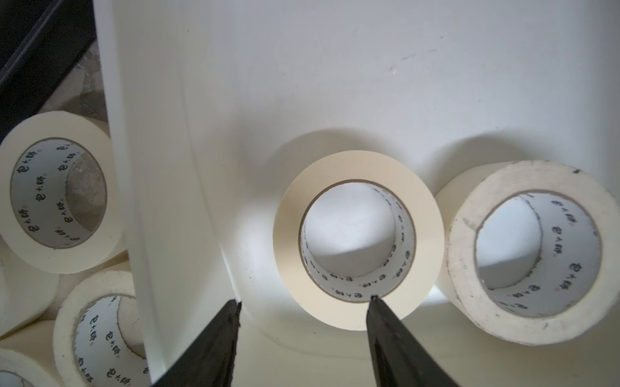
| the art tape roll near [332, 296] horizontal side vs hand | right |
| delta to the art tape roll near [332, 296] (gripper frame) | right by 1.7 cm; down by 4.2 cm; forward by 4.2 cm |
